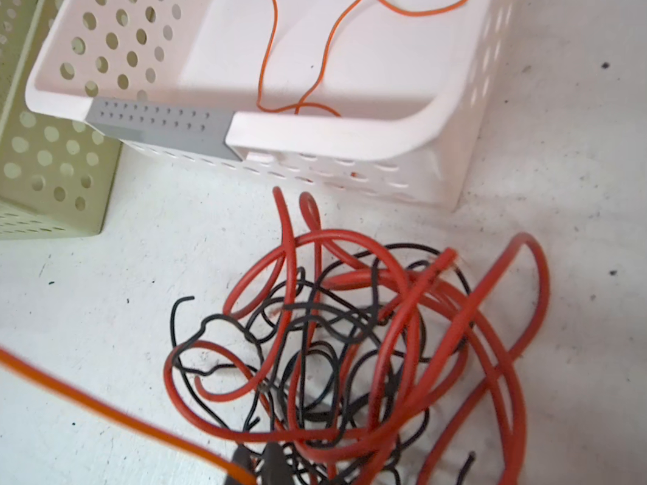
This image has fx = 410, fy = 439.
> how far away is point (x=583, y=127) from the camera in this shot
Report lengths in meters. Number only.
0.172
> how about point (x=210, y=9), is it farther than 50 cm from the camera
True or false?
false
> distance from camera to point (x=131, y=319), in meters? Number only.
0.226
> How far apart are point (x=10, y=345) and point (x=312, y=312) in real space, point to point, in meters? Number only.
0.234
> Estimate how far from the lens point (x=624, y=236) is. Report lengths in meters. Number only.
0.158
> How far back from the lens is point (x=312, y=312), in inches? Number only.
7.2
